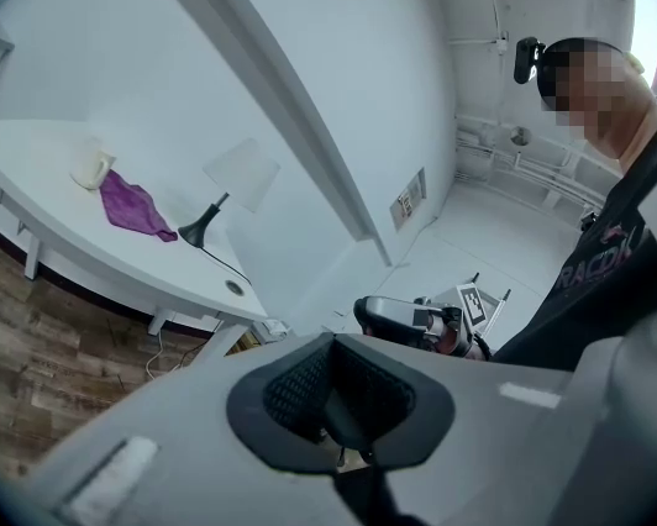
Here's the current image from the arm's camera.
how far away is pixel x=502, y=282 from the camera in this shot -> ~5.1 feet
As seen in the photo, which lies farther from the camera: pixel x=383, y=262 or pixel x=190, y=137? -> Pixel x=383, y=262
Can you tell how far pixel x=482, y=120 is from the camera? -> ~3.9 feet
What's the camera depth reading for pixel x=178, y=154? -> ~1.8 feet
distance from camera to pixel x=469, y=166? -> ~5.9 feet
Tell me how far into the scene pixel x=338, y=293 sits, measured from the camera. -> ~5.9 feet
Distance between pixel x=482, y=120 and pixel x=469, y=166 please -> ~2.3 feet
